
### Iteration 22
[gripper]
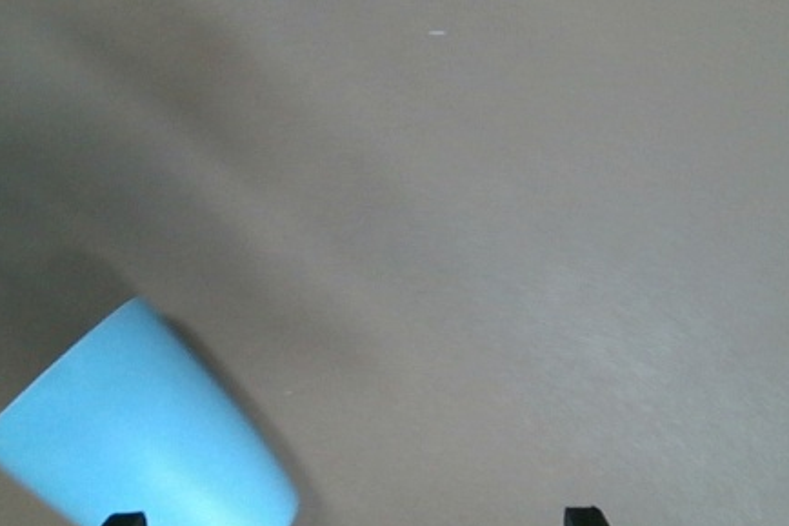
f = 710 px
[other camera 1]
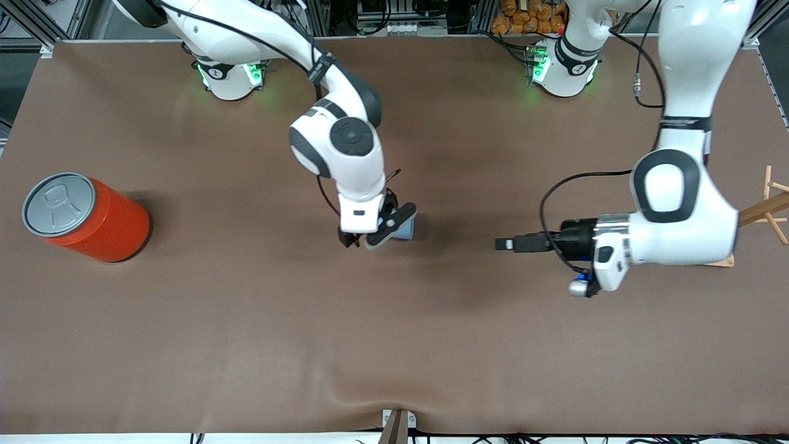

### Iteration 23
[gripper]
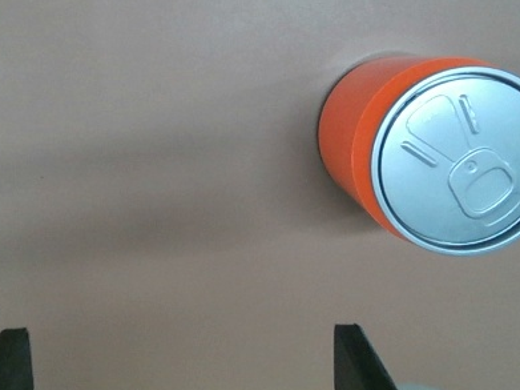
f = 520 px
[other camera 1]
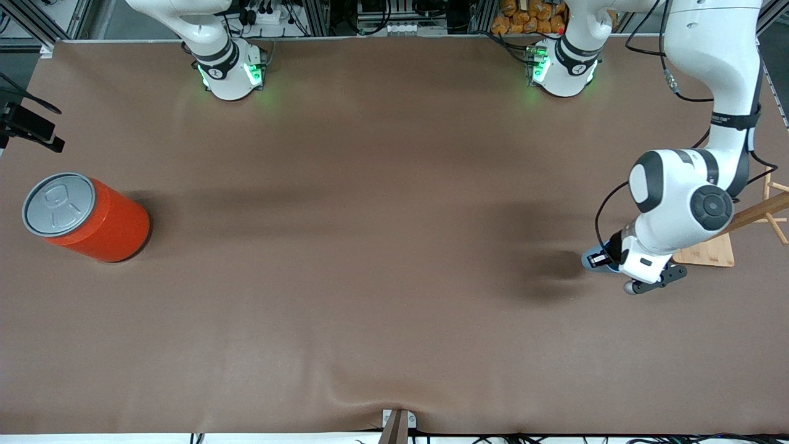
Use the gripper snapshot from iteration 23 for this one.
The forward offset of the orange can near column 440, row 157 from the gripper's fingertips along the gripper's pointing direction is 276 mm.
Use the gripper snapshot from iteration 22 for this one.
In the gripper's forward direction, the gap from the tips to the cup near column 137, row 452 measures 81 mm.
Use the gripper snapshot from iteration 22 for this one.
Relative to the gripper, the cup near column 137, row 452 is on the left.
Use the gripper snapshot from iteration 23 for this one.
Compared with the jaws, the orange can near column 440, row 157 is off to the right.
